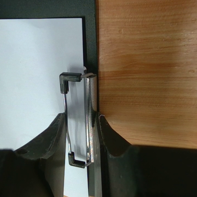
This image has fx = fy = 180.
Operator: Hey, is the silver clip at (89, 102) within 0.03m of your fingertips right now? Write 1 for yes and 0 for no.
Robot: 1
